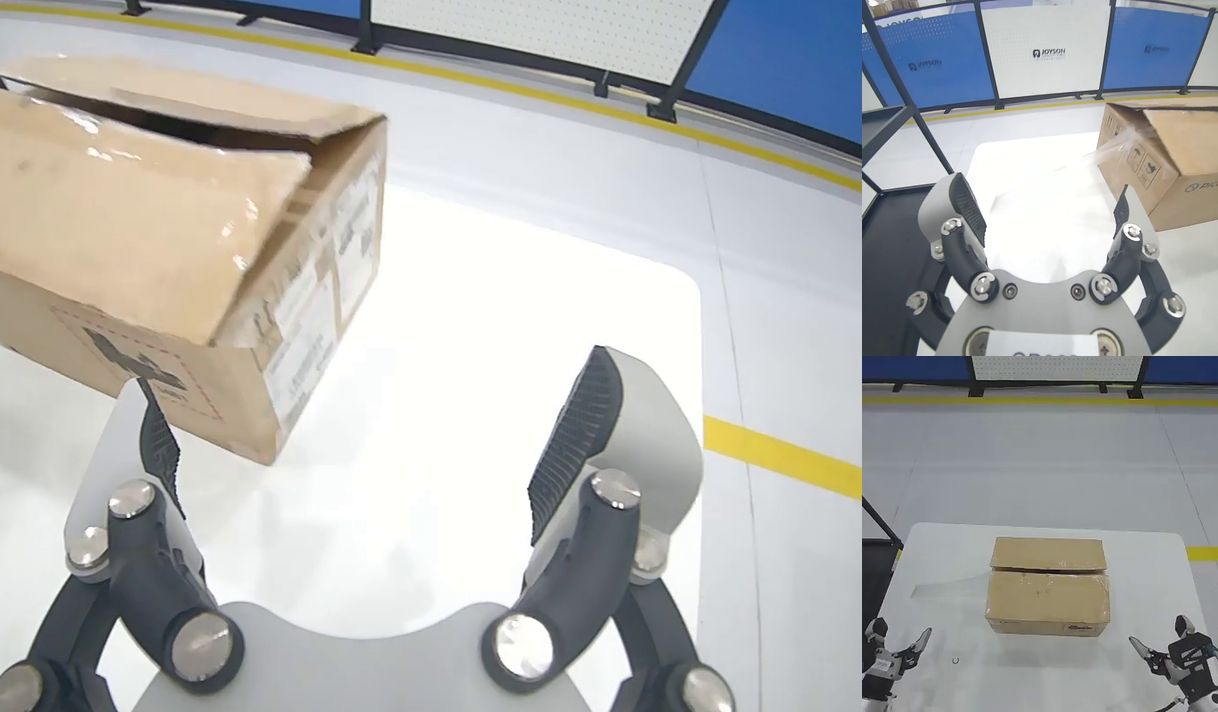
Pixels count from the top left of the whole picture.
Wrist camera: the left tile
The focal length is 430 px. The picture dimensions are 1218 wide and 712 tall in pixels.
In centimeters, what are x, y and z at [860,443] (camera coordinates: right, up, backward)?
(112.5, -23.4, -117.0)

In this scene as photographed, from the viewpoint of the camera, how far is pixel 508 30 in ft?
6.565

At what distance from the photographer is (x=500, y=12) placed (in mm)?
1948

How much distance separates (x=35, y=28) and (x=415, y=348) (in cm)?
317.0

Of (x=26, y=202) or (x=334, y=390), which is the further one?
(x=334, y=390)

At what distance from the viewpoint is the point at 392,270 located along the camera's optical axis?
17.59 inches

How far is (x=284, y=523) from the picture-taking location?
0.311 m

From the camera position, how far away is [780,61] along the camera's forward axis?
5.911 feet

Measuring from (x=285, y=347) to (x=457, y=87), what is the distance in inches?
83.33

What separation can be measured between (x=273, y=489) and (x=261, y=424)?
0.210ft

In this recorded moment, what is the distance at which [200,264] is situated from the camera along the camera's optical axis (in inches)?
8.49

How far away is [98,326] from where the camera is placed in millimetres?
222

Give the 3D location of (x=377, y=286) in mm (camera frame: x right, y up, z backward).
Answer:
(-54, 64, -433)

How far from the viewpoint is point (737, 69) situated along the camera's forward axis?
187.6cm

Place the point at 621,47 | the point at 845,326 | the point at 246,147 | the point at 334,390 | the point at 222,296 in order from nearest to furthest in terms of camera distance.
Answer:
the point at 222,296, the point at 246,147, the point at 334,390, the point at 845,326, the point at 621,47

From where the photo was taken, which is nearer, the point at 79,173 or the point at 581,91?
the point at 79,173

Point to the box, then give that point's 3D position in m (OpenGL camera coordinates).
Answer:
(119, 237), at (-0.173, 0.063, -0.219)

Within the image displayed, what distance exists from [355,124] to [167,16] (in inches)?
113.96
